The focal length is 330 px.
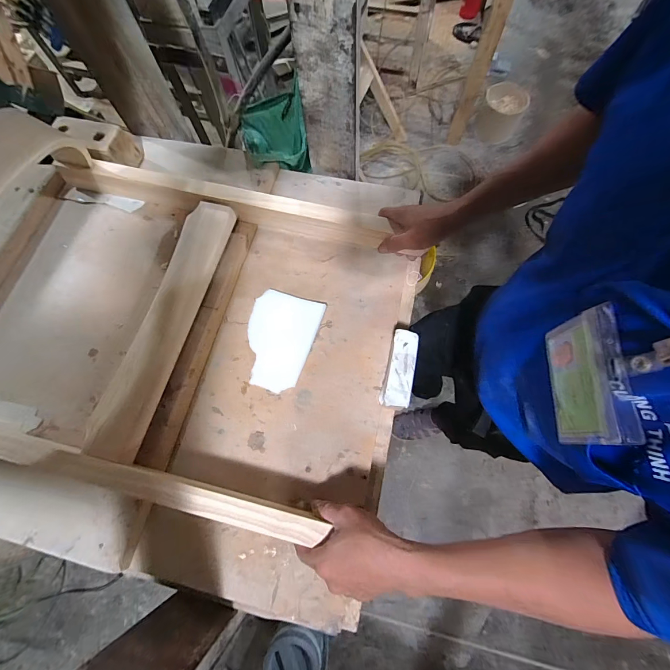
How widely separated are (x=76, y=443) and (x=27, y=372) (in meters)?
0.165

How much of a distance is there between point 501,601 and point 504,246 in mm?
1593

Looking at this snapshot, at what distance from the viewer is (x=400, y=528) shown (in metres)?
1.227

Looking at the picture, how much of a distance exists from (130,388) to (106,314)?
185mm

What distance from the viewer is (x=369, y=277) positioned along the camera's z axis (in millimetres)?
620

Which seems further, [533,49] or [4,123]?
[533,49]

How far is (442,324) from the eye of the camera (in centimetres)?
73.2

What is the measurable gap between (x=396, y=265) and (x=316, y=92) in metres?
0.322

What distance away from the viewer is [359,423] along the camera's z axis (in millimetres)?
532

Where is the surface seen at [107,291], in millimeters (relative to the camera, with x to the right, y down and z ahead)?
(-413, -79, 600)

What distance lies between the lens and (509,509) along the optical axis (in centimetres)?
124.5

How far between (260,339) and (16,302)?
0.443m

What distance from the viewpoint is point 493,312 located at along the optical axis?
478 mm

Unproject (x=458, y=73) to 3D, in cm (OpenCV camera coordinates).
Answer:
(75.2, -158.7, 200.8)

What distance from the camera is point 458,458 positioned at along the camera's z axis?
1.302 m

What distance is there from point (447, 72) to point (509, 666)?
286.3cm

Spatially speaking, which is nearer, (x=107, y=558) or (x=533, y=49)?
(x=107, y=558)

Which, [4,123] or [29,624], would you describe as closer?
[4,123]

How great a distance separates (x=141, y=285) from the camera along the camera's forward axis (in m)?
0.604

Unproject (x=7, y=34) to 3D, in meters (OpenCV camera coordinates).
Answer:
(-0.430, -0.395, 0.435)

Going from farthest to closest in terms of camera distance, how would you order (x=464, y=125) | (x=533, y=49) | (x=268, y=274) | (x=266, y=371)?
(x=533, y=49), (x=464, y=125), (x=268, y=274), (x=266, y=371)

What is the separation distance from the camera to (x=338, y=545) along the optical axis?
373mm

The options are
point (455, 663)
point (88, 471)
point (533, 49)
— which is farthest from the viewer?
point (533, 49)
